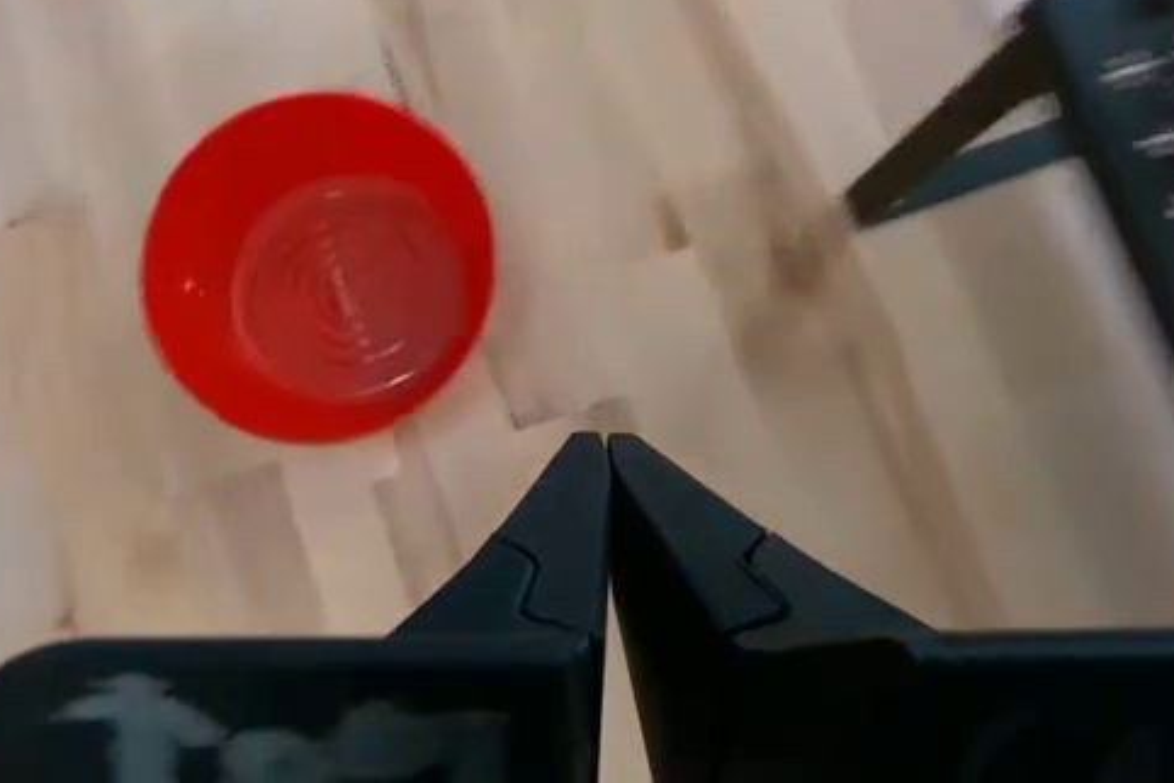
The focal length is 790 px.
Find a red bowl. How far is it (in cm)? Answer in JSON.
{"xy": [319, 246], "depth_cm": 30.0}
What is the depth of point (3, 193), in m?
0.310
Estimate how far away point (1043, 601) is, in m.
0.279
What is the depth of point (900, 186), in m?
0.256
